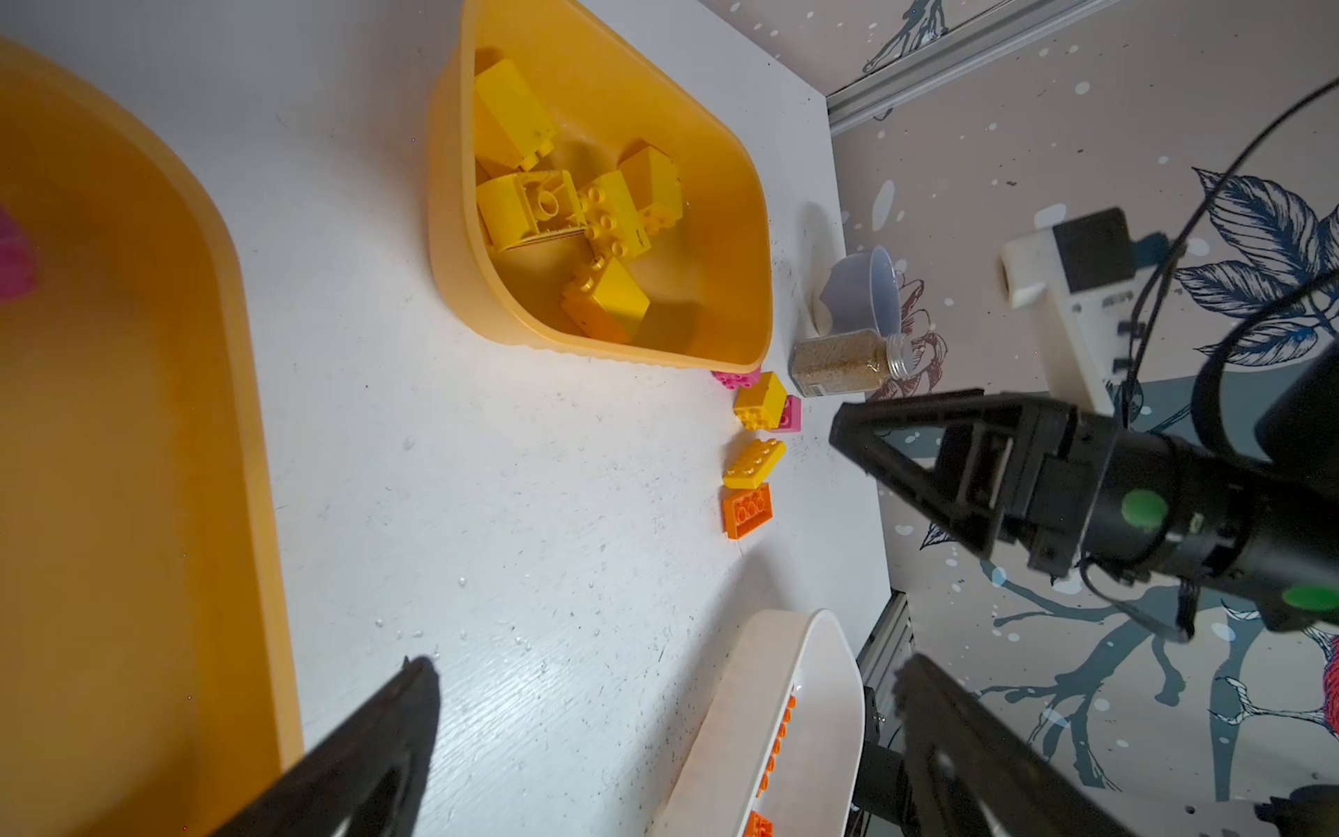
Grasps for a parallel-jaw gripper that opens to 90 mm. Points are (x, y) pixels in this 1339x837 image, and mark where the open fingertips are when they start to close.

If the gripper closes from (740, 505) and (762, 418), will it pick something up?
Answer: No

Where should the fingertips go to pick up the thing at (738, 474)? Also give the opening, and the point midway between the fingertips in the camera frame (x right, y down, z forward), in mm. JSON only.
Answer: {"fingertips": [[737, 429], [752, 495]], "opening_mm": 60, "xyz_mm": [71, 46, 428]}

